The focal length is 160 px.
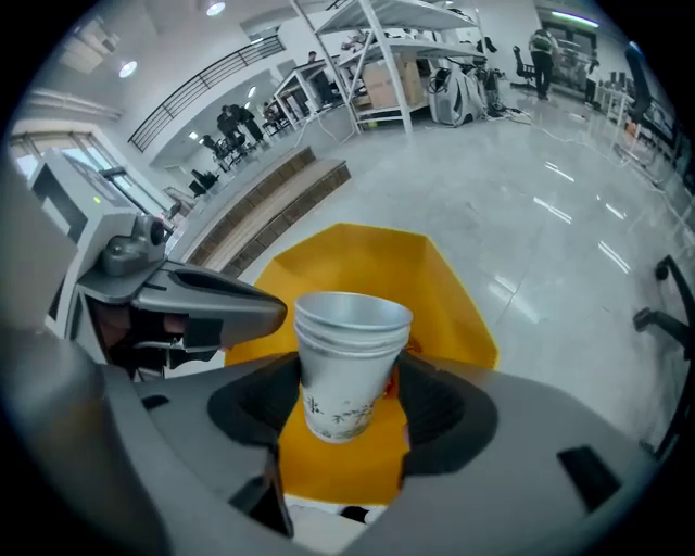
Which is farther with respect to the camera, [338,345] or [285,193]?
[285,193]

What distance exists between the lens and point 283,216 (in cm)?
75.6

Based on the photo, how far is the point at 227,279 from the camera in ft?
0.40

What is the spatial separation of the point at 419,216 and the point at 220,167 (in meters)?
5.81

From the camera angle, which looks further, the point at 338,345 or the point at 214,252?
the point at 214,252

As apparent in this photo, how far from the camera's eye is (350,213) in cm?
66.6

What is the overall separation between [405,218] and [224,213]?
3.529 feet

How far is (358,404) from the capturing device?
79mm

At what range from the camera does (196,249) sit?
83.6 cm

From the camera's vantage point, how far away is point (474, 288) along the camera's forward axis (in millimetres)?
338

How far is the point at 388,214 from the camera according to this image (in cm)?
57.6

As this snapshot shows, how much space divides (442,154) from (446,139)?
0.782ft

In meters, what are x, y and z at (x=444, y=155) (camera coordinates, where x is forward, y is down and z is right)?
(0.644, -0.603, 0.493)

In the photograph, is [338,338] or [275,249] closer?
[338,338]

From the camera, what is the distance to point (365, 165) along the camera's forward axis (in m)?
0.86

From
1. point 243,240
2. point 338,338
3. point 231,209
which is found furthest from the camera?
point 231,209

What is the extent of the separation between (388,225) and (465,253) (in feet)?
0.87

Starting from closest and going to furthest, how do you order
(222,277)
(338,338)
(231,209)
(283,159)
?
(338,338) < (222,277) < (231,209) < (283,159)

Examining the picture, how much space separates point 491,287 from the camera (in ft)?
1.05

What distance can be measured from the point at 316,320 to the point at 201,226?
153.4 cm

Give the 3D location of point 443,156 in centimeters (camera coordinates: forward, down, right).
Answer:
(64.3, -59.2, 48.4)

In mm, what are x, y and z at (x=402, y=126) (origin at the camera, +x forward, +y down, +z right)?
(1050, -1245, 466)

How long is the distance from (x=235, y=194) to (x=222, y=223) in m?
0.33
